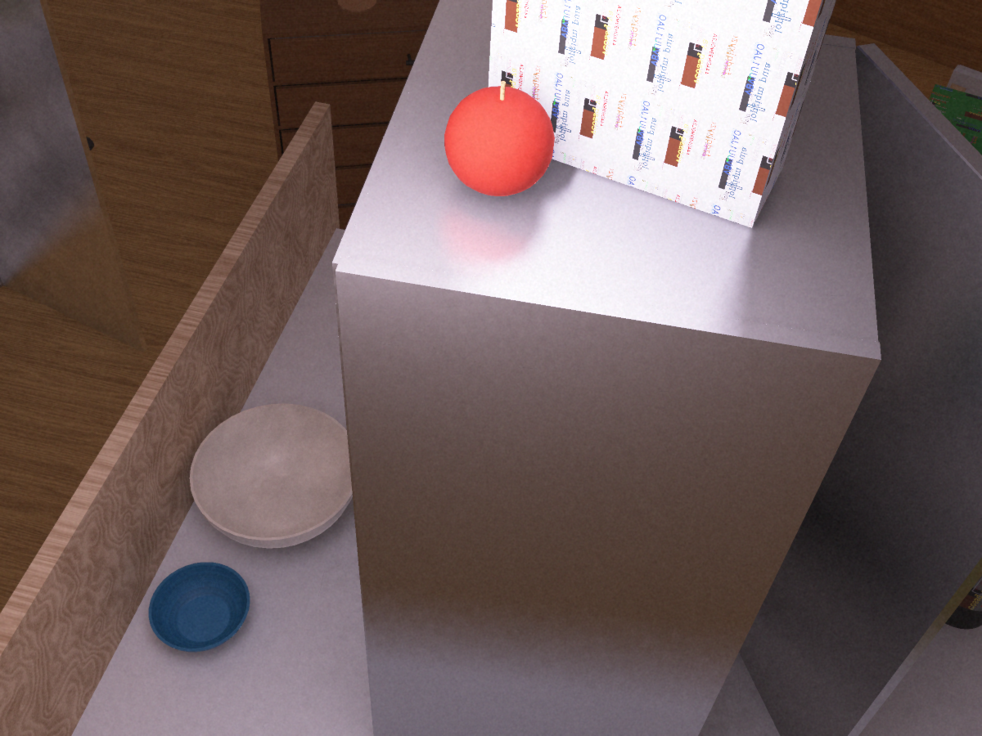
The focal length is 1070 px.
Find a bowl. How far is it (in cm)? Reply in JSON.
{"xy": [199, 607], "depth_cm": 111.9}
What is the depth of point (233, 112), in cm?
318.6
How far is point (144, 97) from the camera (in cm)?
321.2
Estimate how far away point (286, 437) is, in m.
1.239
